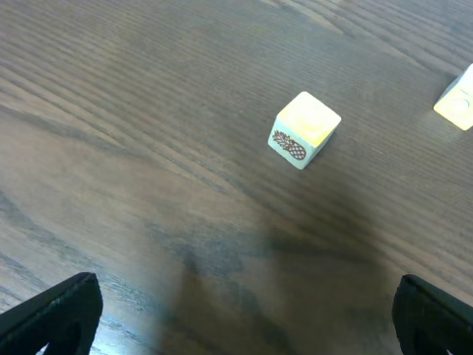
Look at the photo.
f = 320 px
1. Width across the cube at (306, 121), please. Give it in cm. A rough figure will do. Leave out the unit.
3
2. What's the range from the camera to the cube at (306, 121) in cm? A rough figure will do. Leave out the unit.
18
